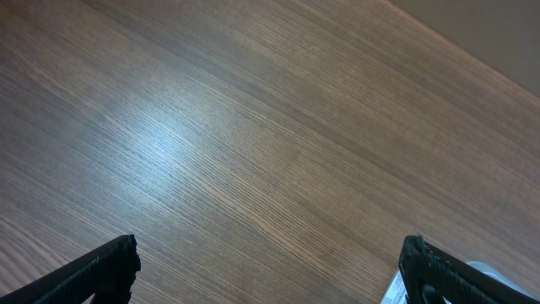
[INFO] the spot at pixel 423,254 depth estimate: 8.1 centimeters.
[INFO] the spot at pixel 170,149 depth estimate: 29.8 centimeters.
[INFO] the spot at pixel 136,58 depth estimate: 32.3 centimeters.
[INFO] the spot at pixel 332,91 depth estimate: 35.1 centimeters.
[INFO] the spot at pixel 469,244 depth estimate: 31.8 centimeters.
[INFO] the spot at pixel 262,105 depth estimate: 33.0 centimeters.
